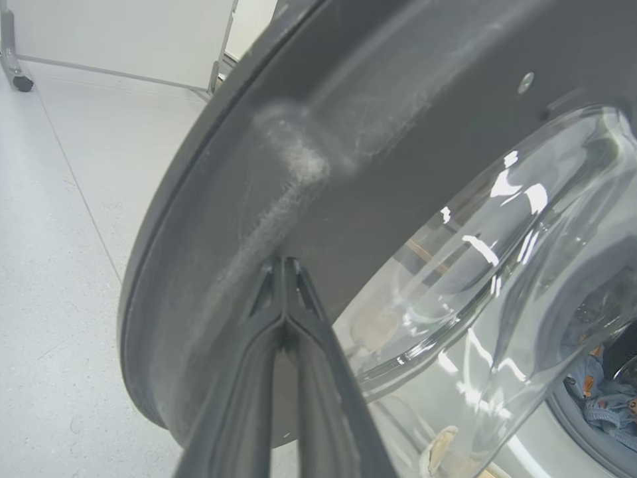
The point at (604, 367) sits 495 millimeters from the camera.
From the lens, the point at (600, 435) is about 452 millimeters away.
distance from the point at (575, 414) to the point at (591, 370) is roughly 70 millimeters
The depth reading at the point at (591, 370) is 487 millimeters.
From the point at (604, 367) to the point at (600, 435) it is 96 millimeters.
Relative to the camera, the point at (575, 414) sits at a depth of 461 millimeters.
